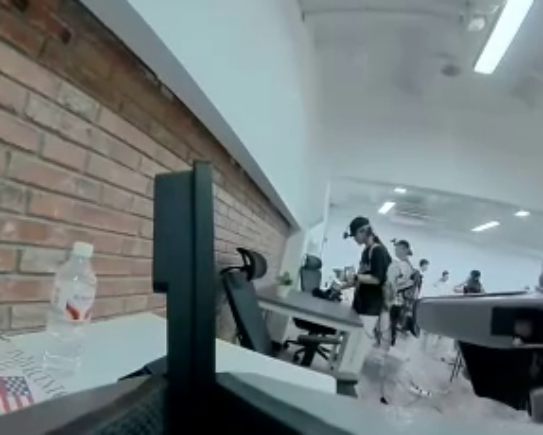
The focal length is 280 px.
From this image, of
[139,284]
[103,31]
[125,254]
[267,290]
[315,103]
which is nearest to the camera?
[103,31]

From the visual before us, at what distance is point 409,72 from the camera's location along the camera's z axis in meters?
2.920

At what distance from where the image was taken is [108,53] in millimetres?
551

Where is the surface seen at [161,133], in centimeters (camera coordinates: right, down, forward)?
(-31.9, -26.2, 80.7)

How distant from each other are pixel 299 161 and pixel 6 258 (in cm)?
214.3

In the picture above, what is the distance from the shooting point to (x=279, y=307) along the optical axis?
1.912m

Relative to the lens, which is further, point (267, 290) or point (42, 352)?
point (267, 290)

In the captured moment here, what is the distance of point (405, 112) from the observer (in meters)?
3.304

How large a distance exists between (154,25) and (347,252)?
13.104ft

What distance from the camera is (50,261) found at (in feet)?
1.545

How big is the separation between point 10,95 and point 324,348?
3.398 m

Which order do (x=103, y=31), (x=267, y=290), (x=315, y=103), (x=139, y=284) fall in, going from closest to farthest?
(x=103, y=31) → (x=139, y=284) → (x=267, y=290) → (x=315, y=103)

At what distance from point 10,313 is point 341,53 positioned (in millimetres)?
3311

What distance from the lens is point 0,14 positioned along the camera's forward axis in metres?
0.289

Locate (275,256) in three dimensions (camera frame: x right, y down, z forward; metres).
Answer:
(0.044, 0.378, 2.847)

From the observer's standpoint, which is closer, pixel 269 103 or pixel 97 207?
pixel 97 207

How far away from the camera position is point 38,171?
424 mm

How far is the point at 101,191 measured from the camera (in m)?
0.598

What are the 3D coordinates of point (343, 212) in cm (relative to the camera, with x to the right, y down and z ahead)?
(105.6, -7.3, 435.3)

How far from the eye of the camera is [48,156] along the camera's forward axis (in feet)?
1.450

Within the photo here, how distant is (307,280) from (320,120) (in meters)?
1.819

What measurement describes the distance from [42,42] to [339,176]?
3.251 m

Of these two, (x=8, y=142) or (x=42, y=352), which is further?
(x=42, y=352)
